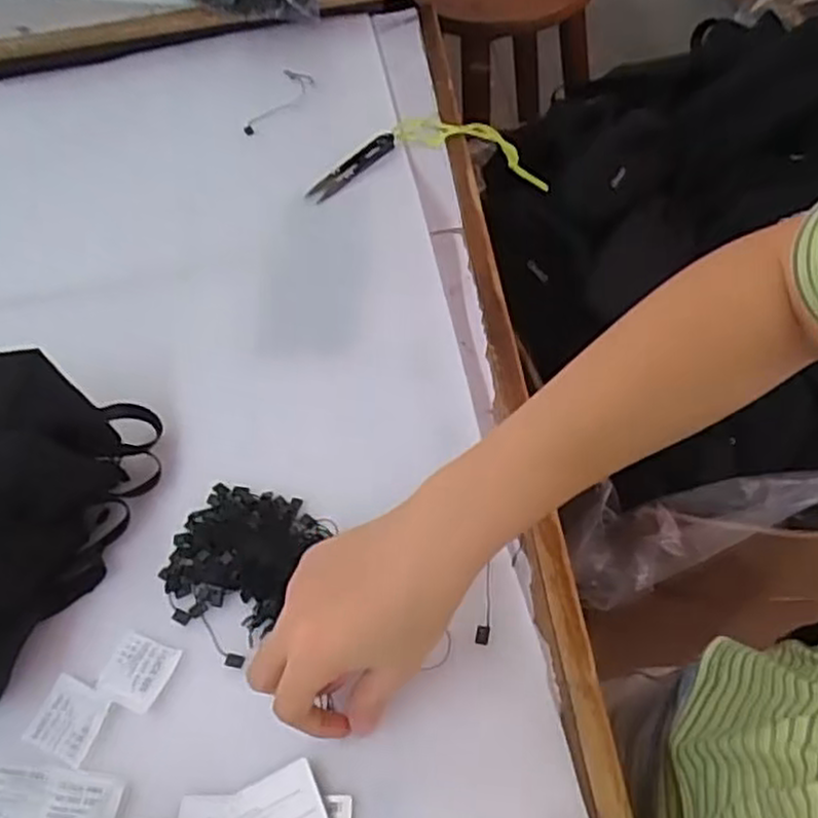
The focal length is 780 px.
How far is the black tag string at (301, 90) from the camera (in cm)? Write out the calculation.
Edge pixels: (304, 72), (249, 137)
Real size ≈ 7.7 cm
Apparent size = √((304 − 249)² + (137 − 72)²) = 85 px
Depth = focal length × real size ÷ apparent size = 780 × 7.7 ÷ 85 = 70.7 cm
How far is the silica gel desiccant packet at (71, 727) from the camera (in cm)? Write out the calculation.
Edge pixels: (91, 686), (48, 758)
Real size ≈ 4.6 cm
Apparent size = √((91 − 48)² + (758 − 686)²) = 84 px
Depth = focal length × real size ÷ apparent size = 780 × 4.6 ÷ 84 = 42.7 cm
